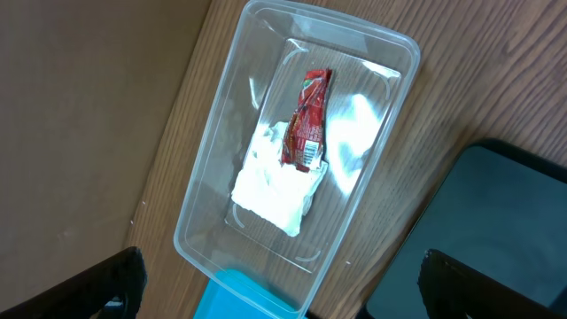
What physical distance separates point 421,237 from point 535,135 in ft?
0.528

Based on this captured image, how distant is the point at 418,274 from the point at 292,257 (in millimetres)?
164

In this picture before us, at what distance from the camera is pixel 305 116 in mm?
351

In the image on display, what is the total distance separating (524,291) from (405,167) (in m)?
0.180

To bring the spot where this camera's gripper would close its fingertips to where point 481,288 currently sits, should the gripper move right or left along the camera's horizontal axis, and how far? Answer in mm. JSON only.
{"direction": "right", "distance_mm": 48}

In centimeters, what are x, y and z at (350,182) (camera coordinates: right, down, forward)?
(9.0, 3.1, 37.3)

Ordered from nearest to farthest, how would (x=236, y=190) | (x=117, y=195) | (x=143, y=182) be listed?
(x=236, y=190)
(x=117, y=195)
(x=143, y=182)

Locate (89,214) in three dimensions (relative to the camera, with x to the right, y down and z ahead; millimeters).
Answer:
(-295, 87, 438)

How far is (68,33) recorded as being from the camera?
0.295 m

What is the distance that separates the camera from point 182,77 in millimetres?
462

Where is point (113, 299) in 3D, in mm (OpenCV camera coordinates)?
(-46, 39, 79)

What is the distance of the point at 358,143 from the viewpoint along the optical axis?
1.197 ft

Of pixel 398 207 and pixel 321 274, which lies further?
pixel 321 274

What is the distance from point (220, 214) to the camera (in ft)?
1.435

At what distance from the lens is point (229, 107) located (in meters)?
0.344

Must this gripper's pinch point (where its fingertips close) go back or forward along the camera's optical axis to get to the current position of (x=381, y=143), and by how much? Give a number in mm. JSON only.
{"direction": "forward", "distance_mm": 255}

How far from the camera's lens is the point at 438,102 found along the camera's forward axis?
327 millimetres

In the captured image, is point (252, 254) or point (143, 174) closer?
point (252, 254)

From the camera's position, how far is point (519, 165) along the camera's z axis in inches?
11.86

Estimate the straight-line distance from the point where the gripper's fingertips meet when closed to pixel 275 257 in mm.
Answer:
348

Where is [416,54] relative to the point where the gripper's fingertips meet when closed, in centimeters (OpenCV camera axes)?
(12.5, -13.0, 16.7)

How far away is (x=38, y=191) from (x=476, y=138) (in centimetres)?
52.0

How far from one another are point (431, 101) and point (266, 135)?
208 mm

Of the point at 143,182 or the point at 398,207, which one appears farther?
the point at 143,182

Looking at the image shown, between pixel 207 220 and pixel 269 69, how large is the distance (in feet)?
0.745

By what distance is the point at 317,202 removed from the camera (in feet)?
1.287

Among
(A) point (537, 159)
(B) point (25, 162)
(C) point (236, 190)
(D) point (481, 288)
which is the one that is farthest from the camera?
(C) point (236, 190)
